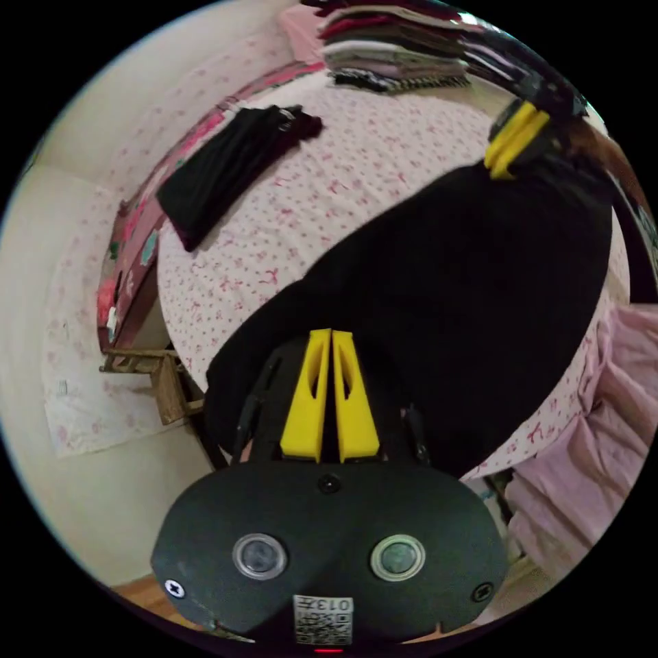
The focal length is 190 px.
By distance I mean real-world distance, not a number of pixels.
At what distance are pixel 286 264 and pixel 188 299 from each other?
0.248 m

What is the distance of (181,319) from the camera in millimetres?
345

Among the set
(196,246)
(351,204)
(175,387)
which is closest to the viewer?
(351,204)

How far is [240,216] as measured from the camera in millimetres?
308

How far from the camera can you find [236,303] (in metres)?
0.292

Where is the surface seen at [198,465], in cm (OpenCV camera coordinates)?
(-114.0, 111.5, 117.9)

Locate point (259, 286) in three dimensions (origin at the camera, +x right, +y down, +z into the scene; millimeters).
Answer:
(-112, -74, 279)

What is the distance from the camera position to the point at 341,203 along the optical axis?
248 millimetres

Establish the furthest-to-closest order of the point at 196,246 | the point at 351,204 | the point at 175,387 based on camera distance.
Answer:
the point at 175,387
the point at 196,246
the point at 351,204

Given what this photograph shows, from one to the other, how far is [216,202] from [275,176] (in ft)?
0.408

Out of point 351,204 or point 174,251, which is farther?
point 174,251

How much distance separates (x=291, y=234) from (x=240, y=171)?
19.6 cm

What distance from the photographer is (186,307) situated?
341 millimetres

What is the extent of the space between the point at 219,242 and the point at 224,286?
103 millimetres

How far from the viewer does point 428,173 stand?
0.690 feet

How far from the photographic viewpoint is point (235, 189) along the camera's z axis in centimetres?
28.8

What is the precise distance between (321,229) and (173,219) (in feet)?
1.115

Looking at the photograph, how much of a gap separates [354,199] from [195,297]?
34.4 cm

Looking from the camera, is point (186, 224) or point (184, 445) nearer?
point (186, 224)

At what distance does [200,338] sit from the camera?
1.043 feet

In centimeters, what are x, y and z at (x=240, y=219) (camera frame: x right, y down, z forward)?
(-17.6, -21.9, 30.8)

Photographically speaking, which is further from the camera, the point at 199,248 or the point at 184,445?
the point at 184,445

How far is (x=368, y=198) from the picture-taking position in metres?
0.237
